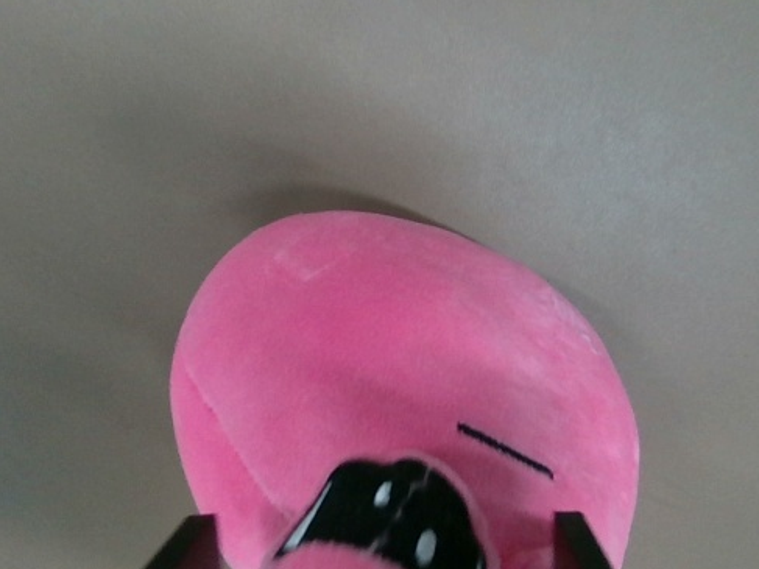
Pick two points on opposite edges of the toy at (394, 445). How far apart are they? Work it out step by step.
True span ~ 18.3 cm
Opposite edges: (180, 445), (636, 445)
Span in pixels = 636 - 180 = 456 px
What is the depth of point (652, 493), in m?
0.302
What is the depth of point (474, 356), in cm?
21.1
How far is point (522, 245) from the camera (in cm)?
26.8
